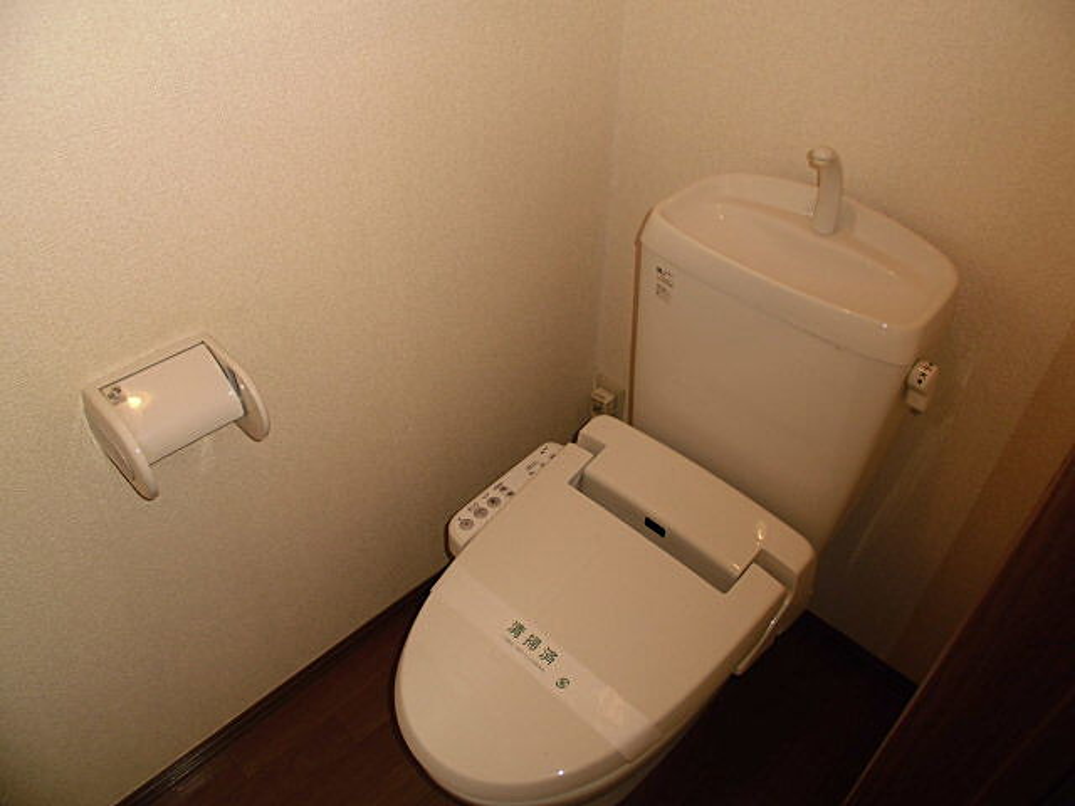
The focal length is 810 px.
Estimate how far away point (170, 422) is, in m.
0.904
